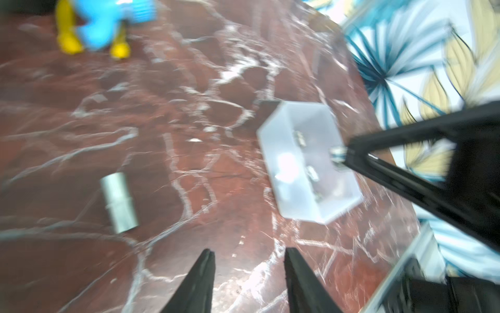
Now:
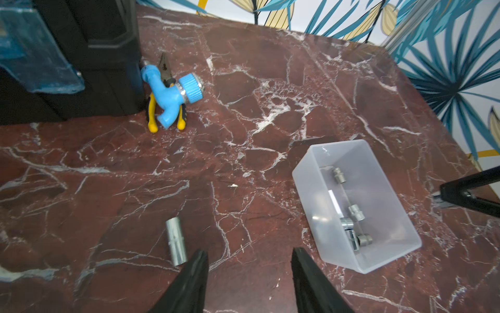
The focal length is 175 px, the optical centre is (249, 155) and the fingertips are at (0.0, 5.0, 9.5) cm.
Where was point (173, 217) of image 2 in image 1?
[112, 173]
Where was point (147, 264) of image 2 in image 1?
[75, 233]
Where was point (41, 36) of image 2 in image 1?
out of view
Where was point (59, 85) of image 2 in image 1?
out of view
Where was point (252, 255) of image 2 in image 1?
[216, 215]
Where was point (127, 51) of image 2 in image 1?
out of view
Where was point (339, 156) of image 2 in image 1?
[303, 120]
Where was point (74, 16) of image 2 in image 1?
out of view
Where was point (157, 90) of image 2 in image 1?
out of view
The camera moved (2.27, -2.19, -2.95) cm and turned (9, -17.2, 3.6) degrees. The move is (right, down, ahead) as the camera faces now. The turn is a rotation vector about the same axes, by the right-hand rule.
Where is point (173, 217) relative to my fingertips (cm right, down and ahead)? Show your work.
In image 1: (112, 173)
Lens distortion: small, but non-square pixels can throw off triangulation
Depth by eye ≈ 22.1 cm
Right of the camera ≈ -9.6 cm
Down from the camera ≈ 7.3 cm
From the fingertips = (right, down, depth) − fingertips = (-9.6, 7.3, 22.1) − (0.0, 5.0, 9.5) = (-9.6, 2.3, 12.6) cm
Would the fingertips close on that exact spot? no
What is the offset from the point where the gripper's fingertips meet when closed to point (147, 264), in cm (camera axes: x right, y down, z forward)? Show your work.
In image 1: (75, 233)
Lens distortion: small
With the camera's turn undone = (75, 233) rotated by (-9, 17.2, -3.6) degrees = (154, 256)
Disparity in y = 256 − 264 = -8 px, too small to triangulate
Depth by eye ≈ 19.4 cm
Right of the camera ≈ -11.3 cm
Down from the camera ≈ 11.3 cm
From the fingertips = (right, down, depth) − fingertips = (-11.3, 11.3, 19.4) − (0.0, 5.0, 9.5) = (-11.3, 6.3, 9.9) cm
Would the fingertips close on that exact spot? no
